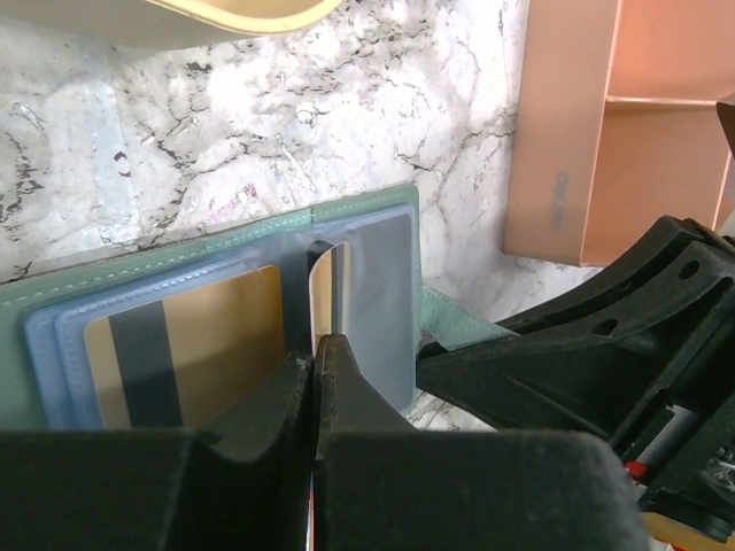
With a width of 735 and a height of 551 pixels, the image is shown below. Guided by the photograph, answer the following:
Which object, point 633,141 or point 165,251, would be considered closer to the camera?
point 165,251

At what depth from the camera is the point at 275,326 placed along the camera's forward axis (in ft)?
0.493

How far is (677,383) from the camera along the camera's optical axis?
17.8 centimetres

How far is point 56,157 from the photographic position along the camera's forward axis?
0.103 meters

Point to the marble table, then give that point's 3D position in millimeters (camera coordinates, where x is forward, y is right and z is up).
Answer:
(196, 138), at (128, -44, 36)

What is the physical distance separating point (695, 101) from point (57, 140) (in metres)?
0.273

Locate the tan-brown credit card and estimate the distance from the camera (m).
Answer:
(208, 339), 0.131 m

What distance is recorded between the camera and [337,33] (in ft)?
0.520

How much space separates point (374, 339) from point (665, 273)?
4.20 inches

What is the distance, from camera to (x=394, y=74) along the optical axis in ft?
0.602

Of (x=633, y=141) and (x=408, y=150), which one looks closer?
(x=408, y=150)

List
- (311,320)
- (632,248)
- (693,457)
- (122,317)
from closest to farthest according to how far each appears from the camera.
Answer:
(122,317), (311,320), (693,457), (632,248)

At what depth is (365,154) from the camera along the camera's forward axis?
0.180 metres

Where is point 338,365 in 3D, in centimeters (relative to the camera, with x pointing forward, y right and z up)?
(11.2, -0.7, -2.0)

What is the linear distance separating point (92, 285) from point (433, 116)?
0.149 m

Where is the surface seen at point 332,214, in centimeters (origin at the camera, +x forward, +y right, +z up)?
(16.7, -1.2, 2.1)

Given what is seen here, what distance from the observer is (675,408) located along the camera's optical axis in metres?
0.177

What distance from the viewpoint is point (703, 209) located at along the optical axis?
0.267 m

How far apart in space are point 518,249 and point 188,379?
7.98 inches

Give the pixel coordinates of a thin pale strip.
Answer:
[320, 287]
